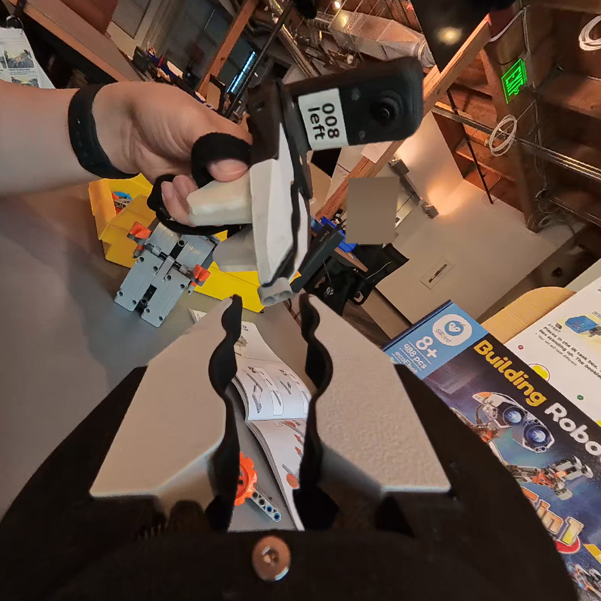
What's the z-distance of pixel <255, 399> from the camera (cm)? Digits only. 35.1
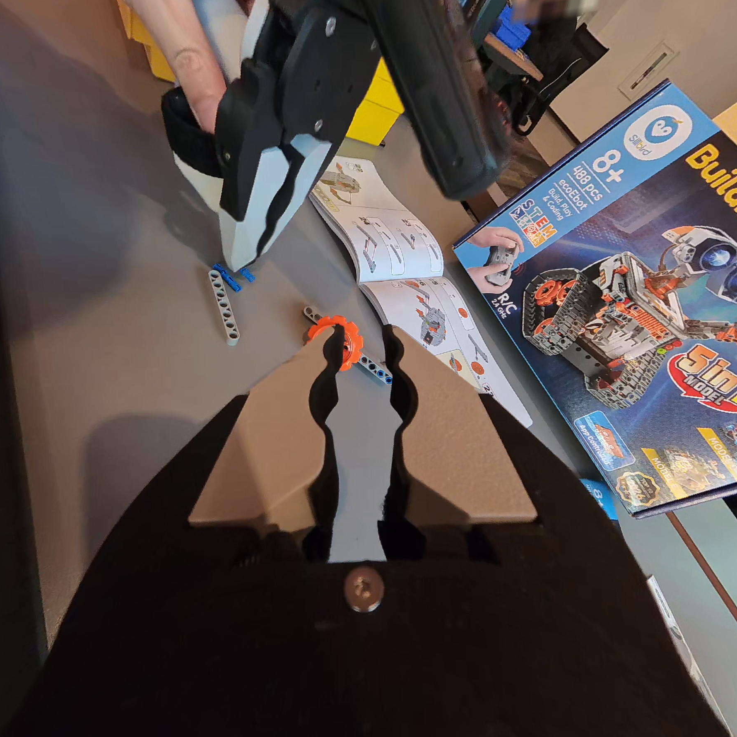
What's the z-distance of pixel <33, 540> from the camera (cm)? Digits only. 13.8
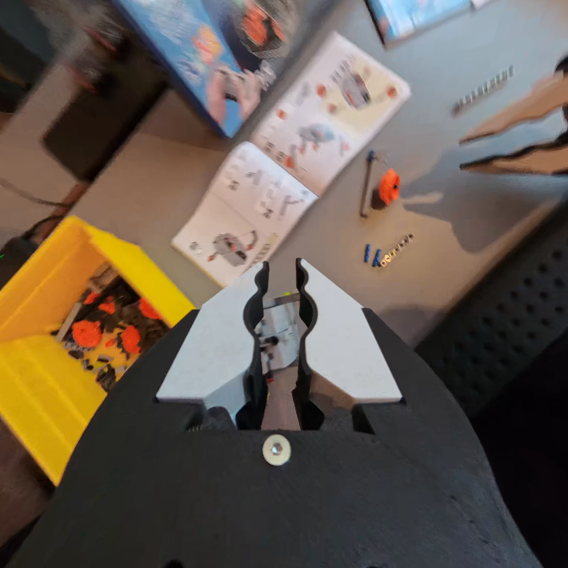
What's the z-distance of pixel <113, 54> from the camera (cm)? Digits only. 35.3
